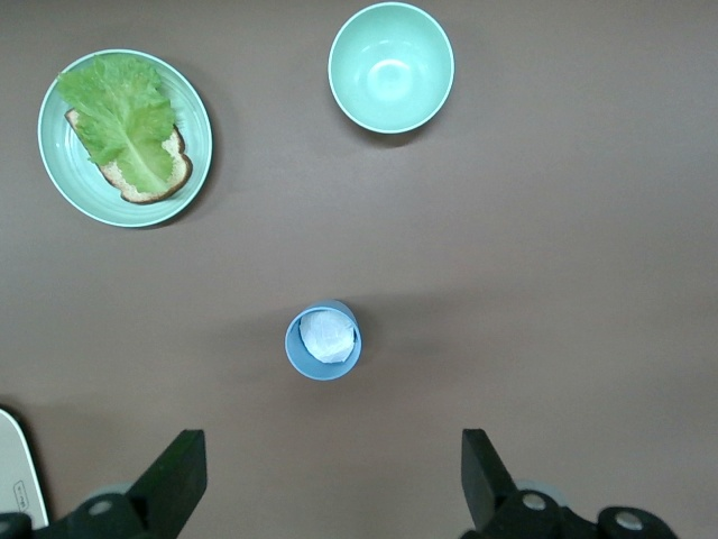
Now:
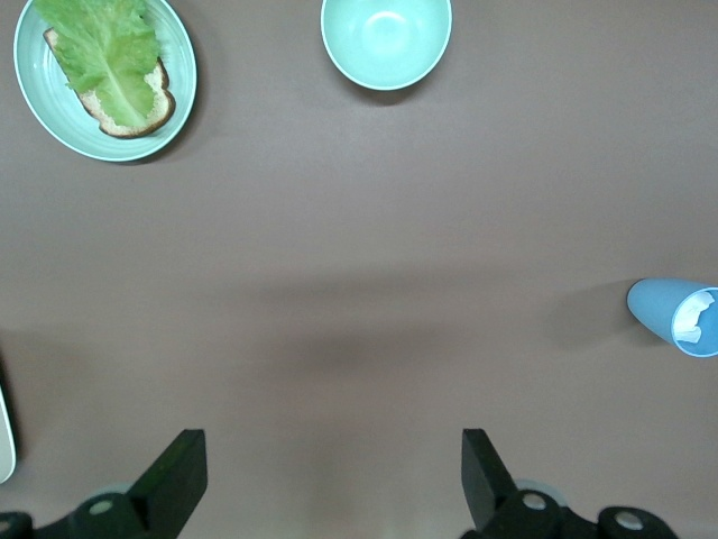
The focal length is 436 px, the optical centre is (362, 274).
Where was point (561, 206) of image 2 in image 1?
[579, 226]
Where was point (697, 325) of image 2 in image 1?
out of view
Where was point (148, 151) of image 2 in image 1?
[169, 213]
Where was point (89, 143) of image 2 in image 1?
[111, 212]
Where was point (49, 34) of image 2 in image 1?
[71, 114]
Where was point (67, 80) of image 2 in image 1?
[89, 154]
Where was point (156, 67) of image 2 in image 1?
[172, 134]
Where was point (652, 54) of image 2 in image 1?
[648, 73]
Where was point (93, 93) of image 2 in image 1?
[114, 164]
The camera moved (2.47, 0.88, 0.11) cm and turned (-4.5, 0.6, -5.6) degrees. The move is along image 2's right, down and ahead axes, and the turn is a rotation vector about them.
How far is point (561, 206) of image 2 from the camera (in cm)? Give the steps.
Match in image 1: (579, 226)
Lens distortion: small
Without the rotation = (579, 226) rotated by (4.5, -0.6, 5.6) degrees = (581, 213)
Shift in x = 581 − 561 = 20 px
Pixels from centre = 581 − 362 = 219 px
Depth = (focal length × move right − pixels from centre × move ahead) / shift = (436 × 2.47 − 219 × 0.11) / 20 = (1076.92 − 24.09) / 20 = 1052.83 / 20 = 52.6 cm
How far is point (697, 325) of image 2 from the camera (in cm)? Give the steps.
Match in image 1: out of view, so can't triangulate
Estimated depth ≈ 50.0 cm
